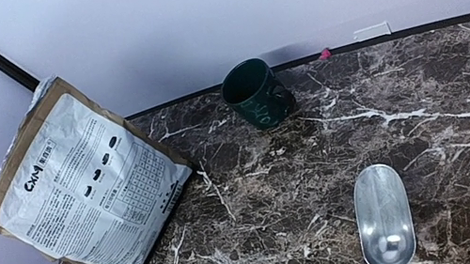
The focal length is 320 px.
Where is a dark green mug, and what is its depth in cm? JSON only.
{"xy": [255, 102], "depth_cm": 47.0}
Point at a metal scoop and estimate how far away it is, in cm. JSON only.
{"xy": [388, 243], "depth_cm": 29.5}
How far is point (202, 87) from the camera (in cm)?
73.2
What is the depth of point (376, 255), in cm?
30.1
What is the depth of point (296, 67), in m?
0.561
